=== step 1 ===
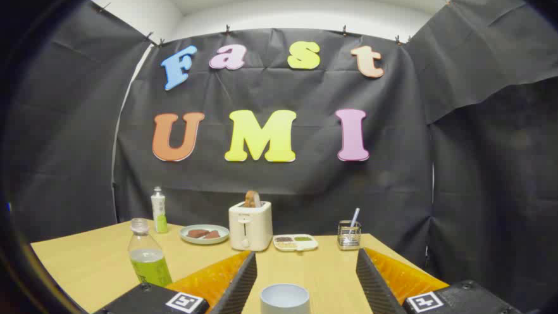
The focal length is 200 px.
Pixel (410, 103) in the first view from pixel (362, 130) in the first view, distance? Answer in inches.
13.9 inches or so.
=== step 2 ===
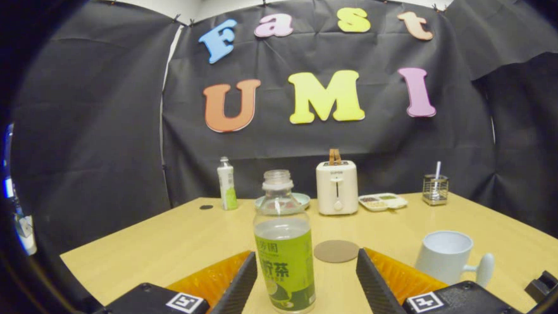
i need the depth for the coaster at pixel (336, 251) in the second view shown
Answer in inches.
Approximately 13.5 inches.
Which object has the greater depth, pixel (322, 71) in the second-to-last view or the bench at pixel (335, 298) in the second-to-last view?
Farther: pixel (322, 71) in the second-to-last view
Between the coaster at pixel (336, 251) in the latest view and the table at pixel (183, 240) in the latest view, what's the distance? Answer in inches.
The distance is about 14.2 inches.
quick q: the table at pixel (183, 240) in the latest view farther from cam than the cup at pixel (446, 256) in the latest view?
yes
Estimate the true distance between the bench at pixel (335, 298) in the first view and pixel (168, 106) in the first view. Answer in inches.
Looks like 49.8 inches.
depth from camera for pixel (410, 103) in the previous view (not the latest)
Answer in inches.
Somewhere near 36.2 inches.
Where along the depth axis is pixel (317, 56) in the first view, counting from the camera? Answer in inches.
About 41.7 inches.
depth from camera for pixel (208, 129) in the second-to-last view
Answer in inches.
It's 40.5 inches away.
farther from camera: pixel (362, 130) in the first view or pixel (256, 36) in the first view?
Pixel (256, 36) in the first view is the more distant one.
